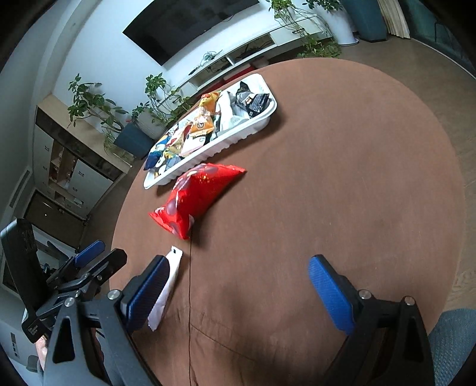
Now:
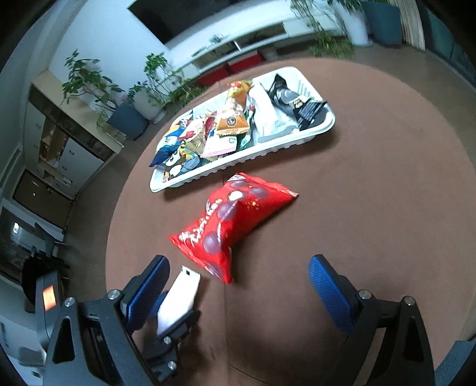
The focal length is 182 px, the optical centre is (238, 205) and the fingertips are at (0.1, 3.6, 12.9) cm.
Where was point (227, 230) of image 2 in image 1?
[182, 196]
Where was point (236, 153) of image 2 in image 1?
[202, 148]
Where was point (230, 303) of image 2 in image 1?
[192, 264]
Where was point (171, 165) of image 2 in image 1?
[159, 166]
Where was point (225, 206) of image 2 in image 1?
[183, 181]
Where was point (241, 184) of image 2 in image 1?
[200, 167]
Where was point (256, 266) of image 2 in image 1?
[213, 230]
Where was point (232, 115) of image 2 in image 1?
[201, 120]
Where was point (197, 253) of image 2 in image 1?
[164, 220]
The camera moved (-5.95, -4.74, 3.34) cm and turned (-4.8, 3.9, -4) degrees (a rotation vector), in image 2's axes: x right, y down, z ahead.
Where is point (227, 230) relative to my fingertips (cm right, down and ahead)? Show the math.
Match in image 1: (182, 196)
Lens distortion: small
With the camera's turn undone = (182, 196) rotated by (4.8, -3.9, 4) degrees = (169, 176)
Shift in x = 169 - 227 = -58 px
Pixels from centre = 169 - 238 = -69 px
Depth = (focal length * move right - pixels from centre * move ahead) / shift = (182 * (-5.95) - (-69) * 3.34) / (-58) = (-1082.9 - (-230.46)) / (-58) = -852.44 / (-58) = 14.7 cm
Right of the camera = (x - centre x) * depth / focal length = (227 - 238) * 14.7 / 182 = -0.9 cm
Down from the camera = (y - centre y) * depth / focal length = (230 - 205) * 14.7 / 182 = 2.0 cm
From the fingertips = (right, down, depth) - fingertips = (-0.9, 2.0, 14.7) - (0.1, 3.6, 12.9) = (-1.0, -1.6, 1.8) cm
Would closing now pinch that exact spot? no
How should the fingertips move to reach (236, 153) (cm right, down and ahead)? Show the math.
Match in image 1: (202, 148)
Lens distortion: small
With the camera's turn undone = (202, 148) rotated by (4.8, -3.9, 4) degrees = (192, 127)
Shift in x = 192 - 236 = -44 px
Pixels from centre = 192 - 238 = -46 px
Depth = (focal length * move right - pixels from centre * move ahead) / shift = (182 * (-5.95) - (-46) * 3.34) / (-44) = (-1082.9 - (-153.64)) / (-44) = -929.26 / (-44) = 21.1 cm
Right of the camera ~ -0.2 cm
Down from the camera ~ -6.2 cm
From the fingertips = (right, down, depth) - fingertips = (-0.2, -6.2, 21.1) - (0.1, 3.6, 12.9) = (-0.3, -9.8, 8.2) cm
Would closing now pinch that exact spot? no
